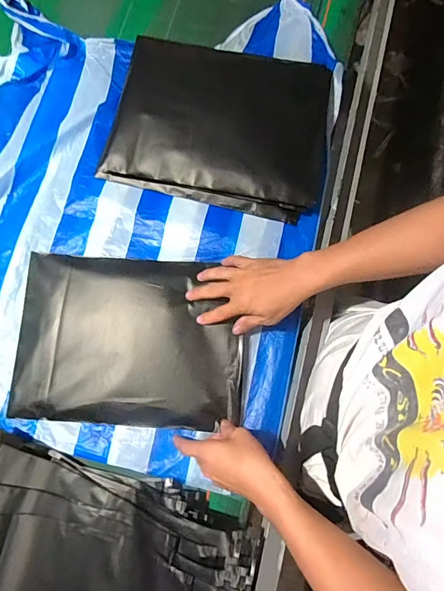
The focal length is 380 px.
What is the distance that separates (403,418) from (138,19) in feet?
2.544

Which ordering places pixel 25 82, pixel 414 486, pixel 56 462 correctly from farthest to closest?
pixel 25 82, pixel 56 462, pixel 414 486

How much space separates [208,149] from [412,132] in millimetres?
1389

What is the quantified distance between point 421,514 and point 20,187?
692 millimetres

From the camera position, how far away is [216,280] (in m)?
0.561

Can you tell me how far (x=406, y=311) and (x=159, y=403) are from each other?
13.93 inches

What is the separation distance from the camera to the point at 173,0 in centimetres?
69.4

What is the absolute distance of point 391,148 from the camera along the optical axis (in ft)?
5.216

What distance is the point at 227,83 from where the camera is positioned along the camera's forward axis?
61.3cm

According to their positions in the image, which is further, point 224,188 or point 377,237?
point 224,188

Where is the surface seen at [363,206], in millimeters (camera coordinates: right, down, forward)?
(566, -354, 1530)

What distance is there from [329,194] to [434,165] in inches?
48.79

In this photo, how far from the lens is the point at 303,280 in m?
0.496

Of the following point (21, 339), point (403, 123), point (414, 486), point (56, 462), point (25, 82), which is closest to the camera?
point (414, 486)

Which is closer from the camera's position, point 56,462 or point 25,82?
point 56,462

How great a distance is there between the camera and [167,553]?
46.8cm

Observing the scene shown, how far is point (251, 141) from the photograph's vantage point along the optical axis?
60.3 cm

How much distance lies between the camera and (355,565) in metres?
0.383

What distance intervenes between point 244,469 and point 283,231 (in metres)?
0.358

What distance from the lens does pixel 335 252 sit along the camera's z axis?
0.488m

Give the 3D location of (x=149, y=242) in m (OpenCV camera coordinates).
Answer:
(-0.118, -0.087, 0.621)

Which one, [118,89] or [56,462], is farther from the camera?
[118,89]

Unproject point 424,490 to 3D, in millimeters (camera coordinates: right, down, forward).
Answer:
(140, 135, 265)
